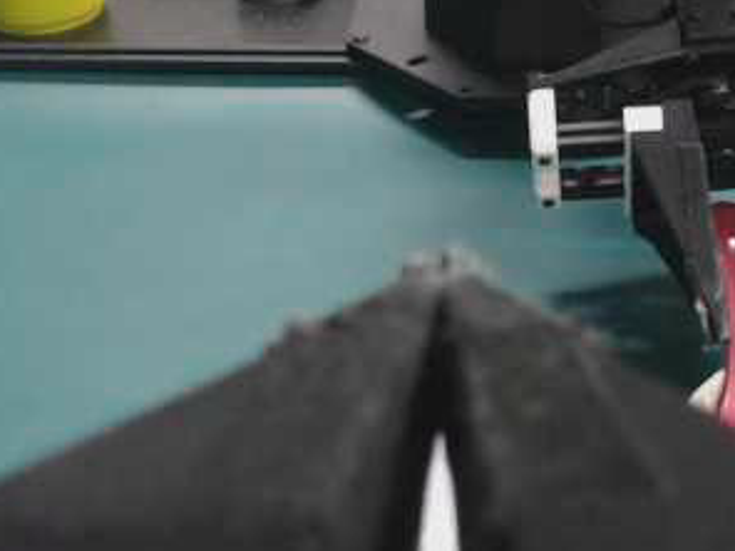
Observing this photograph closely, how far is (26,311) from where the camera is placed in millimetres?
678

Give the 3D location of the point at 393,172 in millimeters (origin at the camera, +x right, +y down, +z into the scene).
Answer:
(13, -50, 764)

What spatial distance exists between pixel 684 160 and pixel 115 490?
509 mm

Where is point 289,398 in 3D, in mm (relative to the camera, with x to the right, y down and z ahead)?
(-4, 7, 89)

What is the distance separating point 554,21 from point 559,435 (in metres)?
0.712

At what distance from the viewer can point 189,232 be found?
0.726 m

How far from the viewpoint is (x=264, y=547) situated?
67 mm

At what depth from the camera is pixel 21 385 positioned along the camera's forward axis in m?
0.637

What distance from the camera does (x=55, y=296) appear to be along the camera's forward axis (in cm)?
68.6

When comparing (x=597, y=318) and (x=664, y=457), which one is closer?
(x=664, y=457)

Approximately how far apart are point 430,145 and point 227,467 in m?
0.714

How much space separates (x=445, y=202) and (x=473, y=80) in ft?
0.271

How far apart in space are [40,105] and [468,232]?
0.252m

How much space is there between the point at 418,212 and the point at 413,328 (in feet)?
2.066

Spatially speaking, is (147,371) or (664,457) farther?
(147,371)

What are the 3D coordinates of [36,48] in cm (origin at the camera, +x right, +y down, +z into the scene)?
(-18.0, -12.3, 86.4)

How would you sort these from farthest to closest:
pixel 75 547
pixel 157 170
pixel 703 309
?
pixel 157 170, pixel 703 309, pixel 75 547

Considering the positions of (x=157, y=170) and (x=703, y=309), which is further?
(x=157, y=170)

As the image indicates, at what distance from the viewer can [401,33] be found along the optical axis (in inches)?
33.10

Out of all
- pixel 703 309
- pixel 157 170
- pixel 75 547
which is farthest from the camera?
pixel 157 170

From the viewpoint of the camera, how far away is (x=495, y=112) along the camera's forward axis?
2.566 ft

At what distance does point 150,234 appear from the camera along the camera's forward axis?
725 mm

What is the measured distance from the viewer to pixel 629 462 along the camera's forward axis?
0.077 metres
